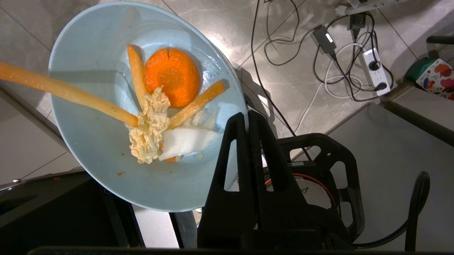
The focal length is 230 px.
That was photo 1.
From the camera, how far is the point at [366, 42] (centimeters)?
96.5
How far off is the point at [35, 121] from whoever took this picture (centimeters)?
125.5
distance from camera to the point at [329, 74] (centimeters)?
104.8
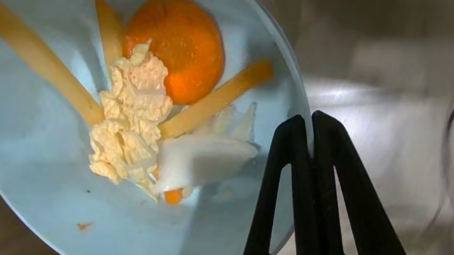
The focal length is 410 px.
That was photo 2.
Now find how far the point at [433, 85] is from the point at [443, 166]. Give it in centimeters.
12.1
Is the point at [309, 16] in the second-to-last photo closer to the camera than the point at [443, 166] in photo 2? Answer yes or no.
No
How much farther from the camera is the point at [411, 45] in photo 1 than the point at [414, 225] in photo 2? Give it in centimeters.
39.5
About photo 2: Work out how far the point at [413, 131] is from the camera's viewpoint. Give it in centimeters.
56.7
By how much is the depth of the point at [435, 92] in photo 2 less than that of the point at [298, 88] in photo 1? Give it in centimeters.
53.2
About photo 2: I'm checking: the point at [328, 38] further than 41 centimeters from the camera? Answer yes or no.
Yes
